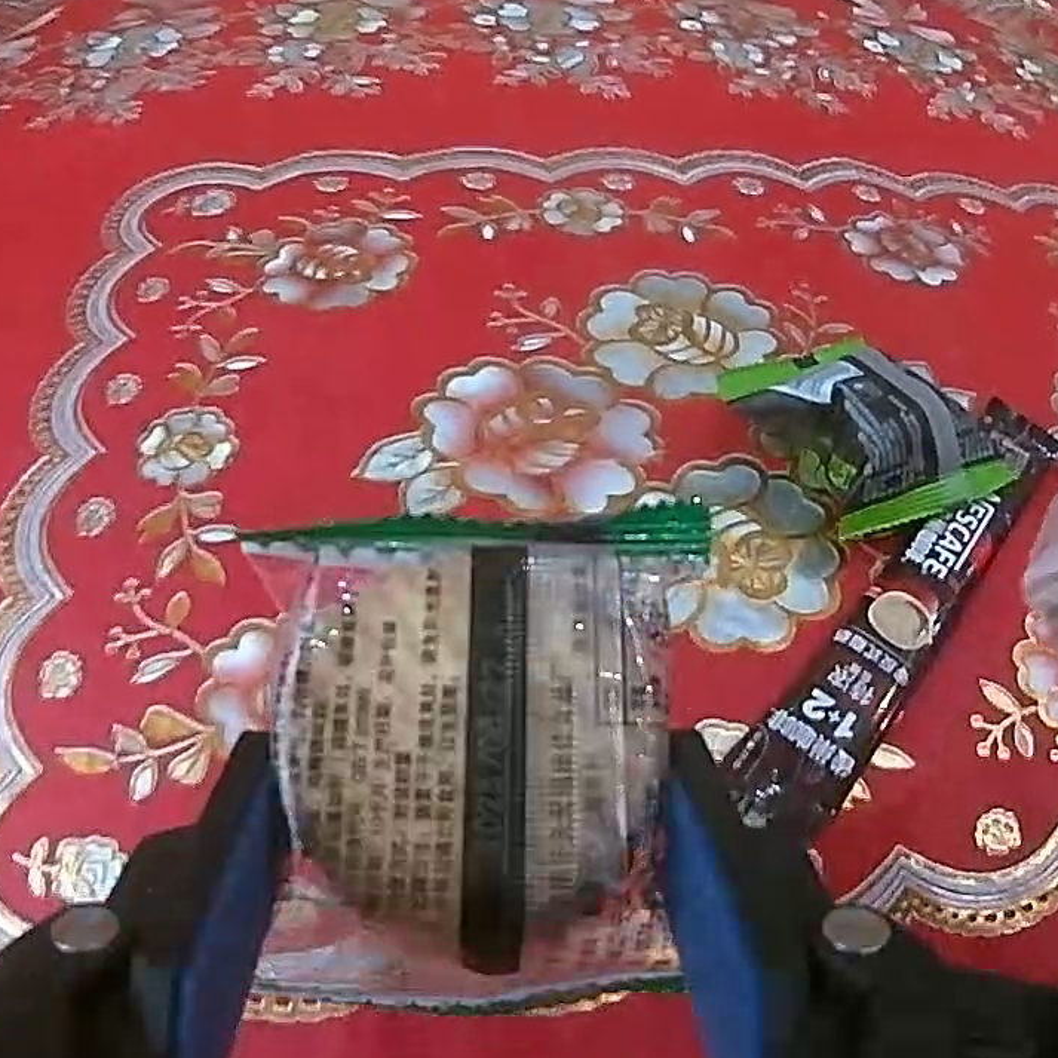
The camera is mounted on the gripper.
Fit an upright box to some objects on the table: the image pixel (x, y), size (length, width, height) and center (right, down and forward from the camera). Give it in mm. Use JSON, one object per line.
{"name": "green and black snack packet", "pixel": [862, 431], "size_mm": [82, 43, 32], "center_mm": [90, -17, 218]}

